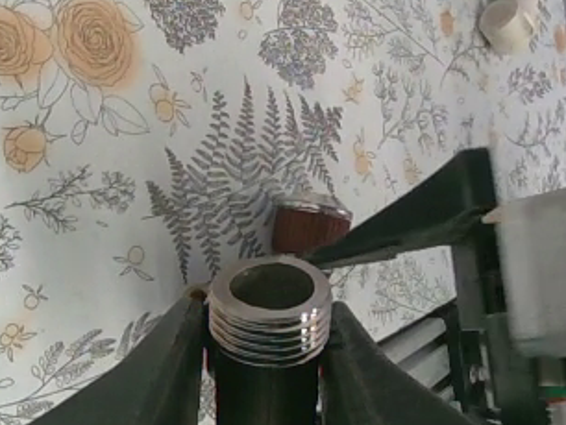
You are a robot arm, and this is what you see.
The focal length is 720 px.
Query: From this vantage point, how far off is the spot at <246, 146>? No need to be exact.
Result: 14 inches.
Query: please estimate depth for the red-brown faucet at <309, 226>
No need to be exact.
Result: 14 inches.
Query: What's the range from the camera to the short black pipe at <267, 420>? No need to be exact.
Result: 5 inches.
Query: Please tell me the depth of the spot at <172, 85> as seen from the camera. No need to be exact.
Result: 13 inches.
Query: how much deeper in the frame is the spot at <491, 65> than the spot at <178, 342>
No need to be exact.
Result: 19 inches.
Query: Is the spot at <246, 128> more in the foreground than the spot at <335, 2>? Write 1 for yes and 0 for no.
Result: 1
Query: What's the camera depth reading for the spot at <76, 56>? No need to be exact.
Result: 11 inches.
